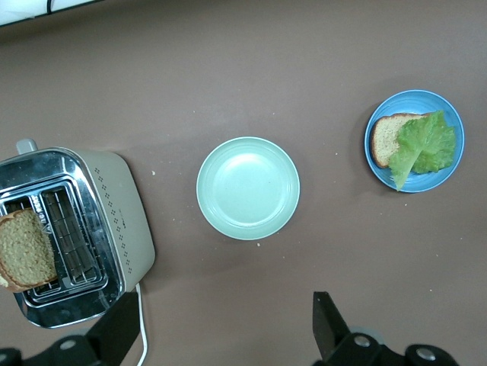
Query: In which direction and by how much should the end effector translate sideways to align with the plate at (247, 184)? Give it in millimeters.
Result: 13 millimeters right
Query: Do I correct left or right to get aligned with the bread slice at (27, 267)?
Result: left
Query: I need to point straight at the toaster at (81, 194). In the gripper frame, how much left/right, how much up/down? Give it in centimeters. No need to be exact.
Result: 22 centimeters left, then 3 centimeters up
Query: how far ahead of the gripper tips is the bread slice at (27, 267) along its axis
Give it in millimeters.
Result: around 222 millimeters
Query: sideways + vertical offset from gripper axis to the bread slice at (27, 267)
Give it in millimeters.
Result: 282 millimeters left, then 66 millimeters down
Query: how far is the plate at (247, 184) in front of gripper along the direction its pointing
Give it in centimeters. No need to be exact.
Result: around 42 centimeters
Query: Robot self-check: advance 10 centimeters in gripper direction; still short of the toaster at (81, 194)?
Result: yes
